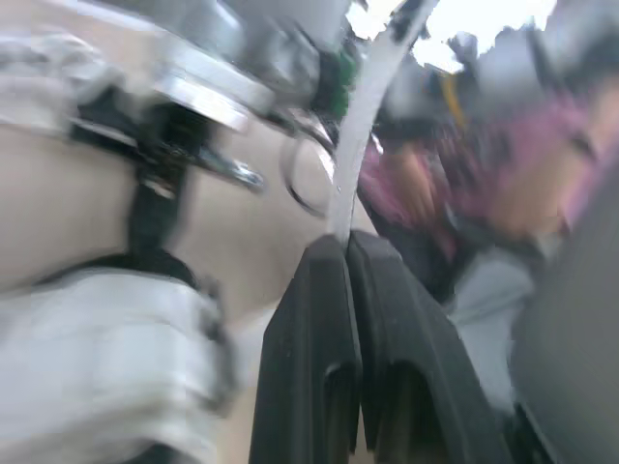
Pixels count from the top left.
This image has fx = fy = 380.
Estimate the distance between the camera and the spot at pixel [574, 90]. Somewhere near 276mm.
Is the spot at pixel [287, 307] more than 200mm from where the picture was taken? no
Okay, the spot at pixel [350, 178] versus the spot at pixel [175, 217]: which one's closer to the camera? Going with the spot at pixel [350, 178].
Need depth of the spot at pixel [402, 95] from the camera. Looks like 311mm.
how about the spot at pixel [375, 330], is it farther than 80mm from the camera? no
